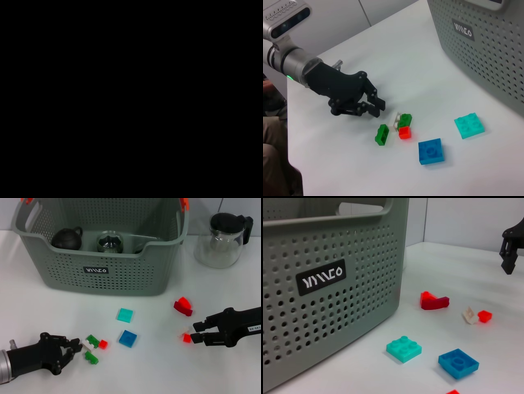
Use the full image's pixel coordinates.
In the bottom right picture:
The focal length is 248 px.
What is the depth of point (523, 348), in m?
0.325
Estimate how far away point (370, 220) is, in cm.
27.6
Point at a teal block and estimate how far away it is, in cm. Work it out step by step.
Location: (404, 348)
Opposite edges: (393, 341), (414, 356)
Size in the image = √((414 − 393)² + (356 − 341)²) = 26 px
Physical size ≈ 3.2 cm
Depth = focal length × physical size ÷ size in the image = 248 × 3.2 ÷ 26 = 30.5 cm
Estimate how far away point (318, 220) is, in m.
0.216
